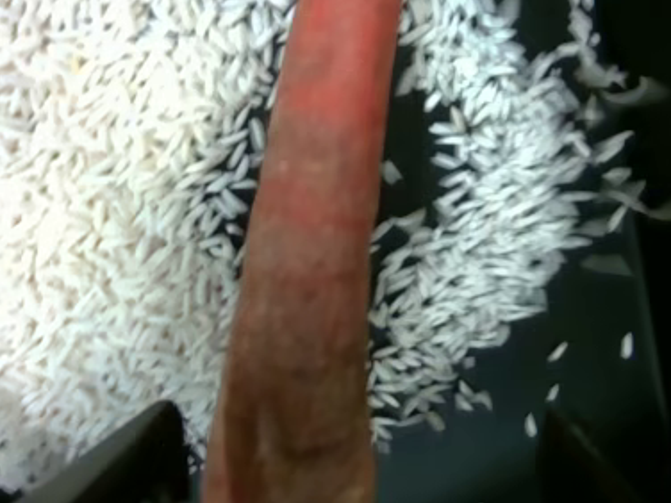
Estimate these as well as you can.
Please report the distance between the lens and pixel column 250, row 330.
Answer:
I'd say 4.4 in.
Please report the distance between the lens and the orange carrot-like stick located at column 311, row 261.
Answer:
I'd say 4.2 in.
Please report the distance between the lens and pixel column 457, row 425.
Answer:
I'd say 6.2 in.
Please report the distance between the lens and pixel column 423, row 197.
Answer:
I'd say 5.2 in.
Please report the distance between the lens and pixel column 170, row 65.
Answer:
I'd say 4.4 in.
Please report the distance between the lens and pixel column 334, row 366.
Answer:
I'd say 4.3 in.
